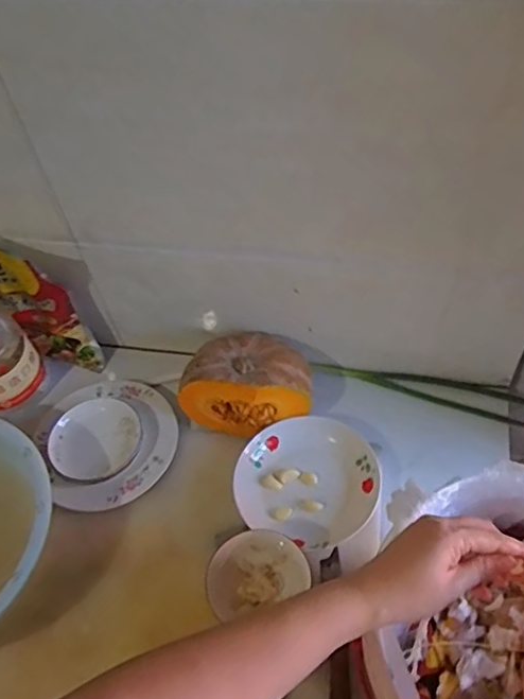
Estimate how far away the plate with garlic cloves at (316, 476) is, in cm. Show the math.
Opposite edges: (232, 484), (382, 484)
Actual size ≈ 20.0 cm
Apparent size = 382 - 232 = 150 px
Focal length ≈ 600 px
Depth = focal length × actual size / apparent size = 600 × 20.0 / 150 = 80.0 cm
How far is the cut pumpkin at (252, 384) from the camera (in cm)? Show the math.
Opposite edges: (178, 386), (311, 385)
Actual size ≈ 18.8 cm
Apparent size = √((311 - 178)² + (386 - 385)²) = 133 px
Depth = focal length × actual size / apparent size = 600 × 18.8 / 133 = 84.8 cm
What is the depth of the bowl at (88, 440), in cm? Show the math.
Opposite edges: (46, 441), (140, 441)
Actual size ≈ 12.6 cm
Apparent size = 140 - 46 = 94 px
Depth = focal length × actual size / apparent size = 600 × 12.6 / 94 = 80.4 cm
